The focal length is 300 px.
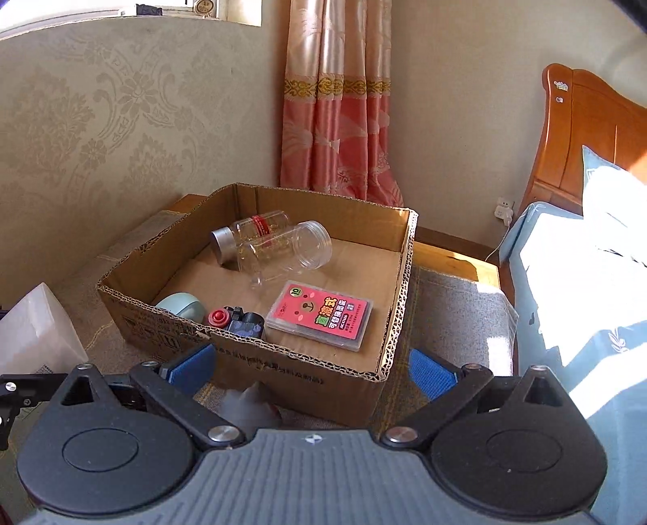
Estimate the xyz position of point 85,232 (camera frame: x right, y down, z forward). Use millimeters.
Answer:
(-343, -67, 358)

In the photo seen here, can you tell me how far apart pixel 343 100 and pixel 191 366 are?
941 millimetres

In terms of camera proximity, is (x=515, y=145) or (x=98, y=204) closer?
(x=98, y=204)

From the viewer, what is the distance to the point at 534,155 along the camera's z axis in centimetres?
99.1

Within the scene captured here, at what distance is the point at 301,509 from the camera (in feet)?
0.122

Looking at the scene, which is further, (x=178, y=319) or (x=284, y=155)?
(x=284, y=155)

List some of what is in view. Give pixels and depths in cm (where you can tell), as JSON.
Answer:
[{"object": "silver-capped jar", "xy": [259, 230], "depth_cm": 32.9}, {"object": "pink card case", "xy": [320, 315], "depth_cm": 27.2}, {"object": "clear jar", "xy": [291, 250]}]

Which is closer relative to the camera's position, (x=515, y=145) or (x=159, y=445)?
(x=159, y=445)

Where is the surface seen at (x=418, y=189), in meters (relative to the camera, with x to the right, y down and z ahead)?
(0.497, -0.410, 1.312)

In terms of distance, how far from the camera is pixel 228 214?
16.19 inches

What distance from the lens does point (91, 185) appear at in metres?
0.342

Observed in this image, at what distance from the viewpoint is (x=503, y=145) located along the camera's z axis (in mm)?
1039

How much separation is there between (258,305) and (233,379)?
0.315ft

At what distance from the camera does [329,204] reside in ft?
1.241

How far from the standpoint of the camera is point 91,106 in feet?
0.943

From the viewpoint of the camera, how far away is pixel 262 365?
0.625 feet

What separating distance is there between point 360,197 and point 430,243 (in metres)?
0.545

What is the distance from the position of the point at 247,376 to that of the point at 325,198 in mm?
249
